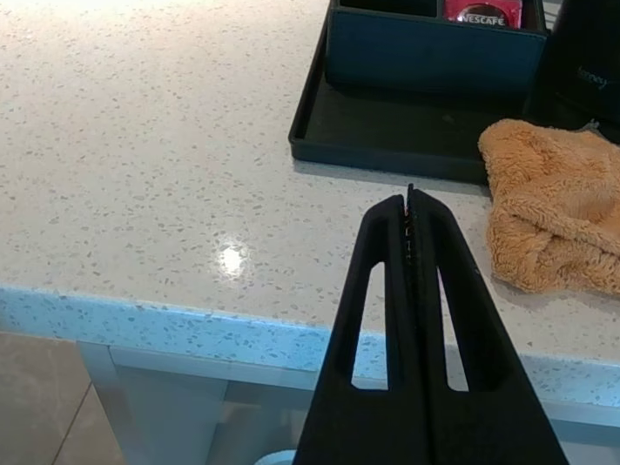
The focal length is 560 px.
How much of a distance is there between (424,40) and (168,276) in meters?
0.248

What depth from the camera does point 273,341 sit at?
0.269 m

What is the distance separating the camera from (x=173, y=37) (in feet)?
1.560

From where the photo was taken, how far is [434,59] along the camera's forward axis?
40.1 cm

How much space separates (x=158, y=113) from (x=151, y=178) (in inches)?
2.86

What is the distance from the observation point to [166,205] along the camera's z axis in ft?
1.050

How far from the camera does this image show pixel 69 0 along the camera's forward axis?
1.711ft

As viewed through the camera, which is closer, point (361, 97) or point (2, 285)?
point (2, 285)

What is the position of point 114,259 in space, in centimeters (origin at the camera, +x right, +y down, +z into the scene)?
(-9.9, 1.4, 28.8)

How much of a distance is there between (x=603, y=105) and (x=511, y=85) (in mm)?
71

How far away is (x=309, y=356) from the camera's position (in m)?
0.273

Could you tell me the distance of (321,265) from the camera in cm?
28.7

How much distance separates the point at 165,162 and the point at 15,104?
0.127 meters

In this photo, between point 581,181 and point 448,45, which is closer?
point 581,181

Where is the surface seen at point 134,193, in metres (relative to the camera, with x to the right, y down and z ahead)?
(-0.100, -0.022, 0.326)

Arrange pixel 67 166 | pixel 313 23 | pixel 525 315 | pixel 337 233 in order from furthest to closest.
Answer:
1. pixel 313 23
2. pixel 67 166
3. pixel 337 233
4. pixel 525 315

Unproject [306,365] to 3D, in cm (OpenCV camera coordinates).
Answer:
(-0.2, 6.7, 27.8)

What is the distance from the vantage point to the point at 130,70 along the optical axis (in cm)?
43.1

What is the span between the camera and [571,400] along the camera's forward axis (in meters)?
0.267

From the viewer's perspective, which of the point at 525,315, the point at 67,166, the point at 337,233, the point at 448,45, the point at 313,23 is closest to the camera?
the point at 525,315

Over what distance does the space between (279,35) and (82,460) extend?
94.4 cm

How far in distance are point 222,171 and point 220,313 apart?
11.0 centimetres

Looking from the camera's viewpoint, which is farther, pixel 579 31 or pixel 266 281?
pixel 579 31
